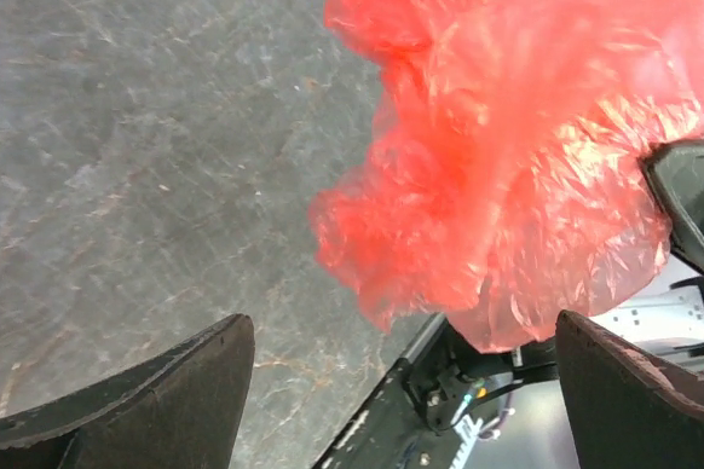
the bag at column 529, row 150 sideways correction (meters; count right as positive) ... +0.04
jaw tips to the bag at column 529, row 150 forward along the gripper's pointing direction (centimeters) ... 6
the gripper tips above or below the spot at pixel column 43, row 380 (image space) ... above
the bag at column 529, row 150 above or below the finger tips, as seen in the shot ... above
